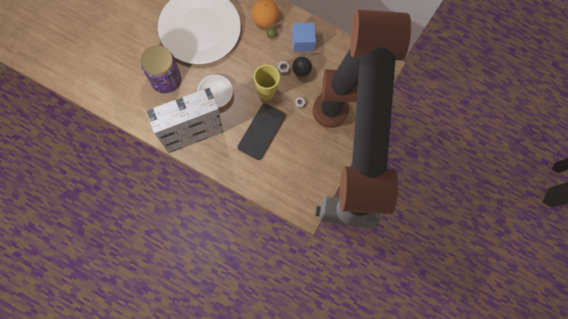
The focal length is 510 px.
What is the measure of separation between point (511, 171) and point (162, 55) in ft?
5.198

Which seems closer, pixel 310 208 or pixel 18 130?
pixel 310 208

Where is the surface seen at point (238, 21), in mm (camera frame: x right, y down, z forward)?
(-133, -400, 1481)

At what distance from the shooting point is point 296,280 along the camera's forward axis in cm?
204.4

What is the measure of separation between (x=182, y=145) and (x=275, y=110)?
0.897ft

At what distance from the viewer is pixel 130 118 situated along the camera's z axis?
4.662ft

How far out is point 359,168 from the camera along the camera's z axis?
32.67 inches

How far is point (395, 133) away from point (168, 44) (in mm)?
1119

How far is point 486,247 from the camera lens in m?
2.110

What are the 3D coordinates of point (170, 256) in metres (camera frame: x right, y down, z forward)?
(-0.453, 0.388, 2.042)

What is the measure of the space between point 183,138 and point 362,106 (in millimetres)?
639

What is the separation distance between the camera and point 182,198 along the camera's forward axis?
2097 millimetres

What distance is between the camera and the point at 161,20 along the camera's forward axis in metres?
1.472

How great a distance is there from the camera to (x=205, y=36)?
1484 millimetres

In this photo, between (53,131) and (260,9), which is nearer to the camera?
(260,9)

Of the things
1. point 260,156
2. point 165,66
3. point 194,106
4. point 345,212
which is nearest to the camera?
point 345,212

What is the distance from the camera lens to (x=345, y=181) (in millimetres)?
827
